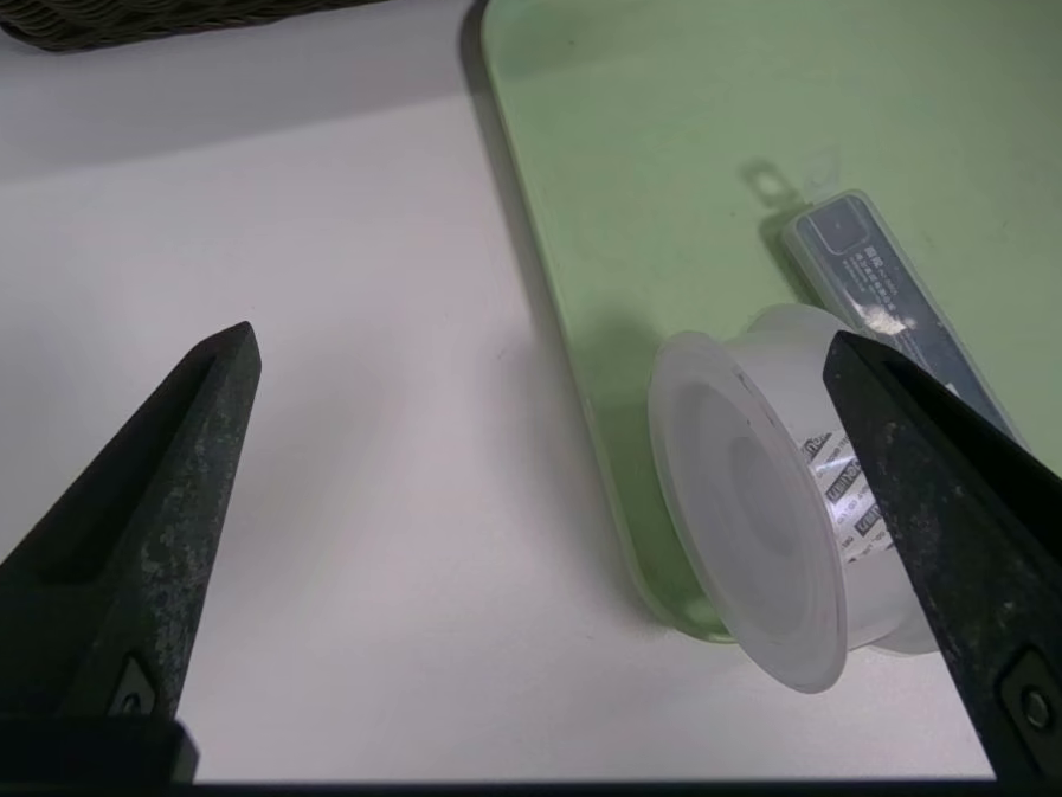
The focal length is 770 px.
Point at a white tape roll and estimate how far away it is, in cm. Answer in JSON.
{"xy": [768, 449], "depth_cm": 18.7}
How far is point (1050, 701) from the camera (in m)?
0.074
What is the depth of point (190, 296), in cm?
27.7
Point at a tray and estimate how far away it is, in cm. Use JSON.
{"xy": [995, 82], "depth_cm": 32.3}
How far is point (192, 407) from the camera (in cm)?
9.8
